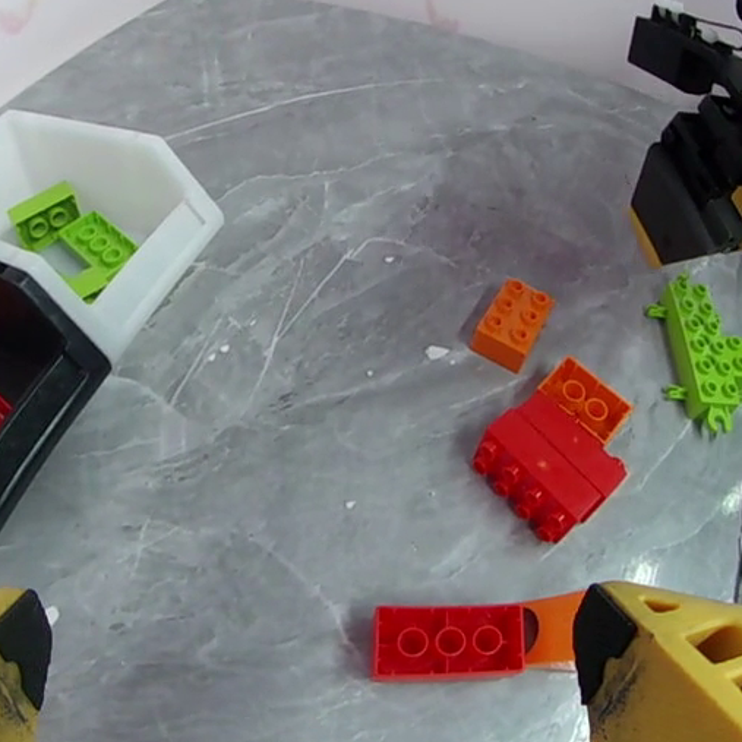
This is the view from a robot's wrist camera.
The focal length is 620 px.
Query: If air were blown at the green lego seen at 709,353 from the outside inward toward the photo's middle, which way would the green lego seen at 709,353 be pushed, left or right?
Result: left
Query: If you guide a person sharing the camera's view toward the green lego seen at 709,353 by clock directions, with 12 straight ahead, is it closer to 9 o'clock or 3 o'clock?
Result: 3 o'clock
